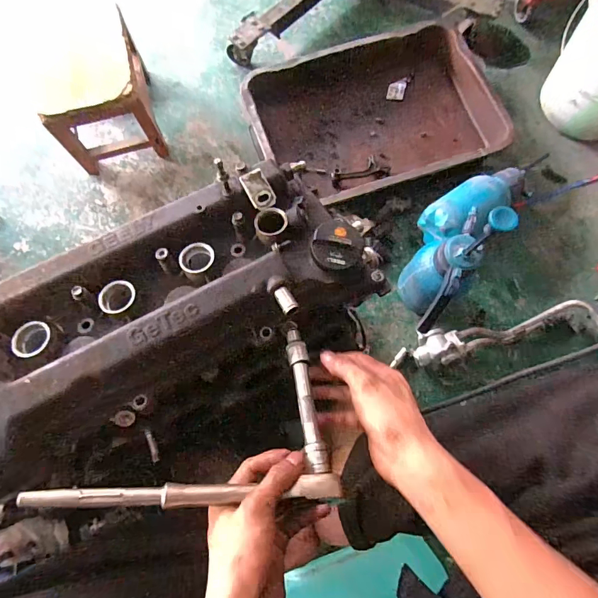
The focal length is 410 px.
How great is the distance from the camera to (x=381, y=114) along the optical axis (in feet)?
3.958

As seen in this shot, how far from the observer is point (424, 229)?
41.20 inches

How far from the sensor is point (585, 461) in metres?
0.353

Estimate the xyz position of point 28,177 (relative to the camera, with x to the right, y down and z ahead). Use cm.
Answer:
(-73.9, -33.1, 111.0)

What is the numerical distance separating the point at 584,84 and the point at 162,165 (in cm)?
113.8

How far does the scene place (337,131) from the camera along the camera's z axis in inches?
46.73

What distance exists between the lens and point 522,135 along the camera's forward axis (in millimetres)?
1273

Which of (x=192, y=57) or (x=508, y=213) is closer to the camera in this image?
(x=508, y=213)

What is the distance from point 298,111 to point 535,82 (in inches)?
28.81

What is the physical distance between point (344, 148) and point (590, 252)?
74.8cm

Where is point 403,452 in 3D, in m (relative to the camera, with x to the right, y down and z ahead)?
(0.082, 0.119, 0.317)

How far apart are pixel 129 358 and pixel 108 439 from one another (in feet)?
0.341

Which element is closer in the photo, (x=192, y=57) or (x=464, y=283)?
(x=464, y=283)

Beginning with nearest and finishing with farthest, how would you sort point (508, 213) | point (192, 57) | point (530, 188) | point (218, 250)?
point (218, 250) → point (508, 213) → point (530, 188) → point (192, 57)

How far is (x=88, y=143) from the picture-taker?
1162 millimetres

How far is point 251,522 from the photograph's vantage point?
0.297 m

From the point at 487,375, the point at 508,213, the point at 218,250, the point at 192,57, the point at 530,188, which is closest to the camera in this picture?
the point at 218,250

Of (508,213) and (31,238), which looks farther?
(31,238)

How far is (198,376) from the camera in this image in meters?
0.443

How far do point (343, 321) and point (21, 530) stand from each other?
446 millimetres

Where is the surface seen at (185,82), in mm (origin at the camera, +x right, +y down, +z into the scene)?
(-347, -660, 1239)

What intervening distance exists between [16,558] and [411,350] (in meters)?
0.828

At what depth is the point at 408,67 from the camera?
3.899 feet
